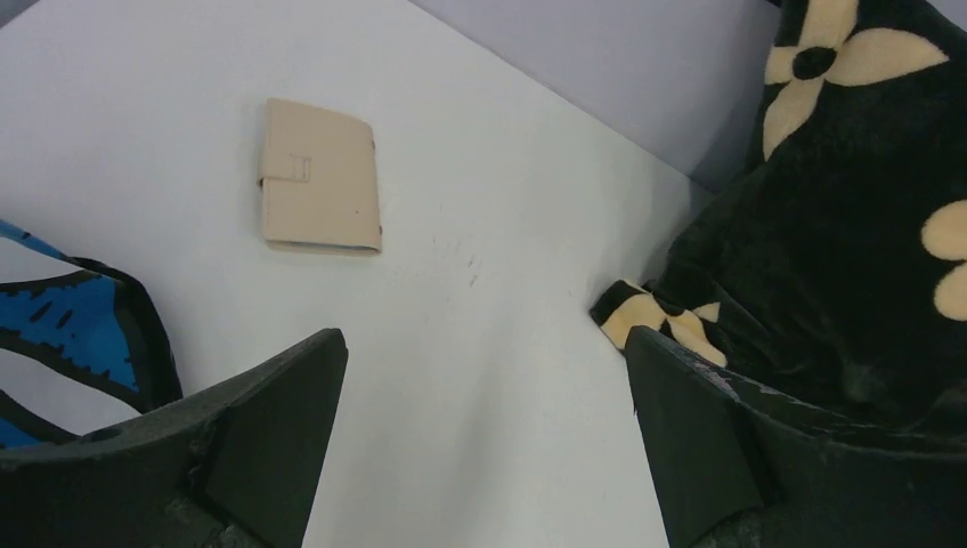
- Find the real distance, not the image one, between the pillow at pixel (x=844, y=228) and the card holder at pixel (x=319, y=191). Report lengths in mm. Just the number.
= 389
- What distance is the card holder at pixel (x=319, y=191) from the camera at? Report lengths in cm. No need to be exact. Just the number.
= 33
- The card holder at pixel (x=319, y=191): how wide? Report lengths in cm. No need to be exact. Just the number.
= 8
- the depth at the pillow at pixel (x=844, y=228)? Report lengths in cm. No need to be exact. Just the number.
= 37
